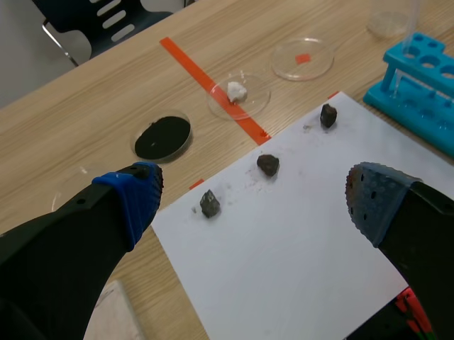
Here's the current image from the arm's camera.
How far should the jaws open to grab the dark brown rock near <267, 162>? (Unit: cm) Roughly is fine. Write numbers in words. three centimetres
